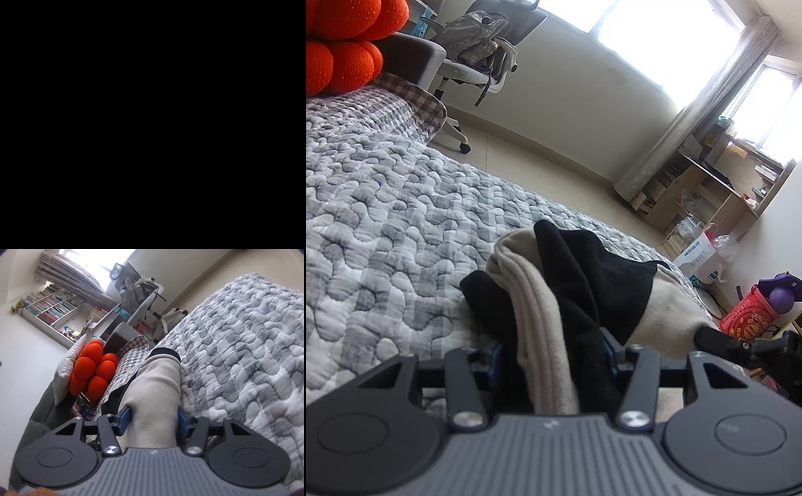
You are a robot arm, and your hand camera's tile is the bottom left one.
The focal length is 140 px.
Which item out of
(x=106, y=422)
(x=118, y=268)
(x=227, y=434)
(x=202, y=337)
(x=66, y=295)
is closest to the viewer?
(x=227, y=434)

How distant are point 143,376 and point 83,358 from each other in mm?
651

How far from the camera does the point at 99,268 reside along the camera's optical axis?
5.479 feet

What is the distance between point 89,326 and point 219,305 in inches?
56.99

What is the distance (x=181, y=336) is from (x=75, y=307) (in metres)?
2.100

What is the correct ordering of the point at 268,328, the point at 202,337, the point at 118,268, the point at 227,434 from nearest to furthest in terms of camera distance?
the point at 227,434 → the point at 268,328 → the point at 202,337 → the point at 118,268

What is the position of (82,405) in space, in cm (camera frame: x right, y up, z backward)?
(-36.0, -15.6, -65.0)

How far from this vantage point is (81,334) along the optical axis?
52.72 inches

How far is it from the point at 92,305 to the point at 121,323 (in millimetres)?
1541

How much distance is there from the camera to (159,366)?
0.158 m

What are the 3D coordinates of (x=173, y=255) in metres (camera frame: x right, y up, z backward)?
(0.296, 1.726, -1.472)

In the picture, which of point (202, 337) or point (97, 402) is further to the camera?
point (97, 402)

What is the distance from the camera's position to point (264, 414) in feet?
0.257

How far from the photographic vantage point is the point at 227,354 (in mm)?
145

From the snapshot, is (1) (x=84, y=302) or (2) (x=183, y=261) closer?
(2) (x=183, y=261)

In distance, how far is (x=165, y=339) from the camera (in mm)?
346

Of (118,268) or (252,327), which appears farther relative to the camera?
(118,268)

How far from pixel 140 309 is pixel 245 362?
4.581 ft

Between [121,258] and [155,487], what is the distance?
8.056 feet

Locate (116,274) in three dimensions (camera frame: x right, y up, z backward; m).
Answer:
(-0.489, 1.328, -1.481)

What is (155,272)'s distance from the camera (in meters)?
1.689

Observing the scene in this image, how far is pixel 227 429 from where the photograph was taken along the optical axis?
0.068 metres

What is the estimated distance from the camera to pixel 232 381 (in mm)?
122
